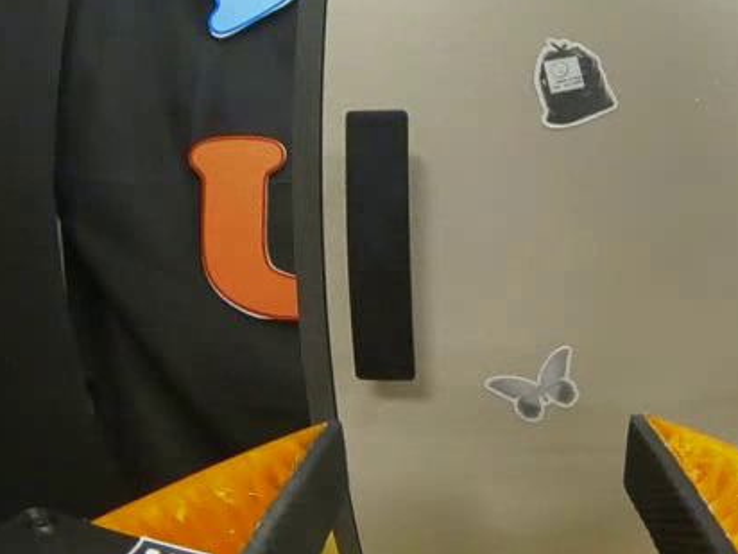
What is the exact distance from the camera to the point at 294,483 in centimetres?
12.7

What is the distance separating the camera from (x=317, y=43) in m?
0.259

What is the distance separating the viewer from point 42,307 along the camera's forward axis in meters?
0.778

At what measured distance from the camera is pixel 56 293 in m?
0.797

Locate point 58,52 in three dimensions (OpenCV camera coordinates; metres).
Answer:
(-0.524, -0.361, 0.750)

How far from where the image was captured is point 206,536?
0.327ft

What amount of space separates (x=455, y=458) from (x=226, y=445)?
0.626 metres

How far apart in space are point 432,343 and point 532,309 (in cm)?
5.2

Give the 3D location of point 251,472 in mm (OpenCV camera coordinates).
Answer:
(-30, 54, 129)

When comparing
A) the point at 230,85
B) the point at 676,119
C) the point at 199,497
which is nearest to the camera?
the point at 199,497

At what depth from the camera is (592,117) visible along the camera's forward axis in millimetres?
241

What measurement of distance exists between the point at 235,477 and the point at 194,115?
2.507 ft

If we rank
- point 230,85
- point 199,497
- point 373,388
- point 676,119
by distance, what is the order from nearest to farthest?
point 199,497 < point 676,119 < point 373,388 < point 230,85

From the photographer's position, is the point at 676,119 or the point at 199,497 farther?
the point at 676,119

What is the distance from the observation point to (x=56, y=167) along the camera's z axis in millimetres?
827

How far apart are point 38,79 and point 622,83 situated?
2.783ft

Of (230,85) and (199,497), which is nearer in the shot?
(199,497)

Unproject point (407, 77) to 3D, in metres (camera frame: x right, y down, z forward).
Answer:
(0.016, -0.107, 0.254)

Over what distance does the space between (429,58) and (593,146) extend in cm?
9.3

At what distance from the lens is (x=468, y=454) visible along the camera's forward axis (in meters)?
0.285

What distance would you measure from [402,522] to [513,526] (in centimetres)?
6.2

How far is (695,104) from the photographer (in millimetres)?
229

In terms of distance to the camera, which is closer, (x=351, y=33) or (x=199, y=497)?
(x=199, y=497)
